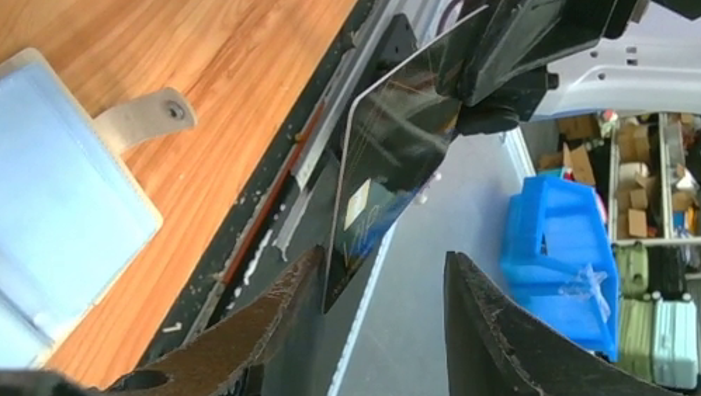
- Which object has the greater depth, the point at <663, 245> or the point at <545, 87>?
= point at <663, 245>
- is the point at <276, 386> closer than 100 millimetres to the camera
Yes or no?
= yes
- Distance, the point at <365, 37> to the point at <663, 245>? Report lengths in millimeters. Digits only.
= 4551
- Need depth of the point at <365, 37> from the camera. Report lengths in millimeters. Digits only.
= 535
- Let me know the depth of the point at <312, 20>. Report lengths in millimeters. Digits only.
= 465
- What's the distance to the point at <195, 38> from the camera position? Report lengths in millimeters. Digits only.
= 357
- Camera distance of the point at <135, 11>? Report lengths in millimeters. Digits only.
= 322
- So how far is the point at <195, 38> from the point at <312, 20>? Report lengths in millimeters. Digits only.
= 131
